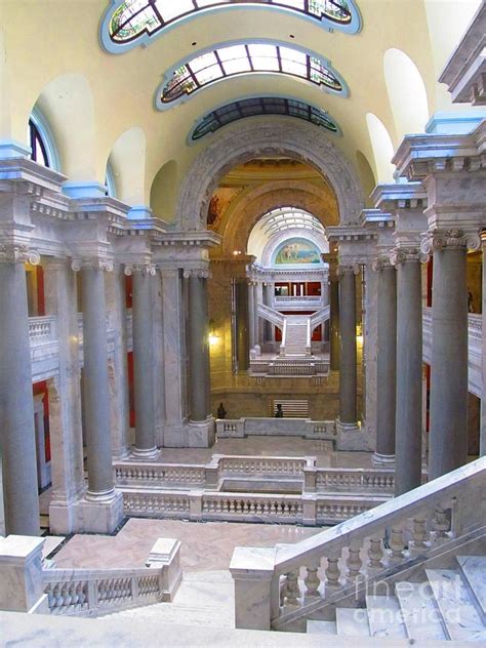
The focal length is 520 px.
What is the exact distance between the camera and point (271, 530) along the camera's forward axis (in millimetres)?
12391

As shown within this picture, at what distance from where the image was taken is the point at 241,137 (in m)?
18.3

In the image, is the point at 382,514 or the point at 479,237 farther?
the point at 479,237

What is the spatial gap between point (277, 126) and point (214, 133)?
7.15 ft

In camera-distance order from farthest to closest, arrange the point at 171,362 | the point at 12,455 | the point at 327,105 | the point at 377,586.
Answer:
the point at 171,362, the point at 327,105, the point at 12,455, the point at 377,586

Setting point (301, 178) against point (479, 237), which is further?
point (301, 178)

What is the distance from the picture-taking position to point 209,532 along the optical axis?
12422 mm

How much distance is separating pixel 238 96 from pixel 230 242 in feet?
44.3

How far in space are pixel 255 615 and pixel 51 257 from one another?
994 cm

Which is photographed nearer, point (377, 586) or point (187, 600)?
point (377, 586)

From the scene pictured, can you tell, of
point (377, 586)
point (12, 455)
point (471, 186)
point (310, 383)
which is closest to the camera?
point (377, 586)

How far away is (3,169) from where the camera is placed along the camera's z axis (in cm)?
878

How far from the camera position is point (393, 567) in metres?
5.33

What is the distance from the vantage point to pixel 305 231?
160 ft

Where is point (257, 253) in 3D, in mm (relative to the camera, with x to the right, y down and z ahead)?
(1256, -5935, 44312)

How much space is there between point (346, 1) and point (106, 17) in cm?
441

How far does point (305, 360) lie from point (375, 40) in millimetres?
20991

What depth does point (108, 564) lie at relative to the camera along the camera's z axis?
11031 millimetres

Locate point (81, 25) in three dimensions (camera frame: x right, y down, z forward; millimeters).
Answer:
(-2933, -5428, 9523)

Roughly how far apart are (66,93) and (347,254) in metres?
9.86

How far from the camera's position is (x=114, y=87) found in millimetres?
11906

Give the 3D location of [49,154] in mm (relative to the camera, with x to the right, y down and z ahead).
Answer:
(-4544, -3989, 12328)

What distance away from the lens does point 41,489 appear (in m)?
15.9
